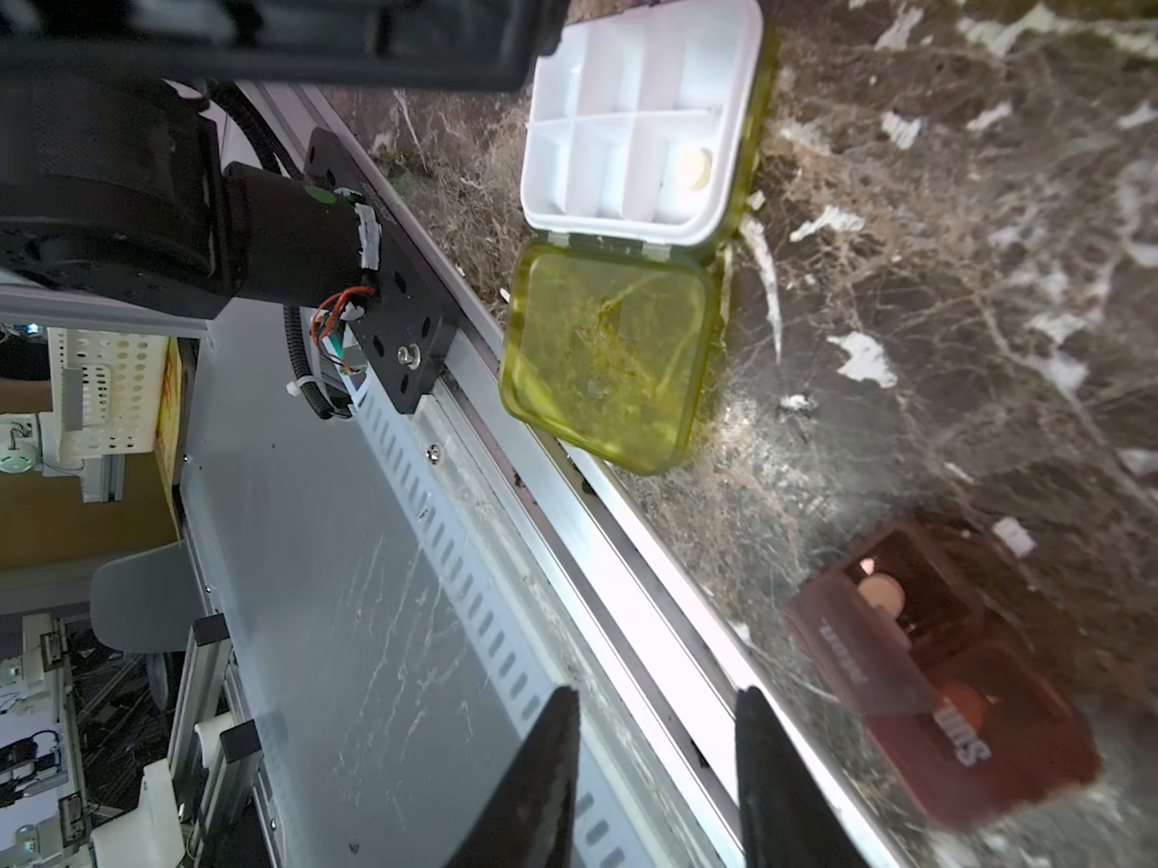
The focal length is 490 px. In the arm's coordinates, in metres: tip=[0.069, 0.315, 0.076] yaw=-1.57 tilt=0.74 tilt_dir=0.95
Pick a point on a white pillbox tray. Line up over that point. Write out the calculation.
White pillbox tray: pixel (640, 88)
Spot straight below the gripper: (791, 599)
Gap right in the picture ~ -0.043 m
Gap up in the picture ~ 0.149 m
Picture right, in the arm's axes = (cos(yaw), sin(yaw)) = (cos(-1.57), sin(-1.57)) = (0.001, -1.000)
Picture up, in the arm's axes = (-sin(yaw), cos(yaw)) = (1.000, 0.001)
Move = gap right * picture right + gap up * picture up = -0.043 * (0.001, -1.000) + 0.149 * (1.000, 0.001) = (0.149, 0.043) m
Target = tip + move = (0.069, 0.315) + (0.149, 0.043) = (0.218, 0.358) m
Distance to move = sqrt(0.149**2 + 0.043**2) = 0.155 m
Lined up to begin with (within 0.02 m)? 0.155 >= 0.02, so no
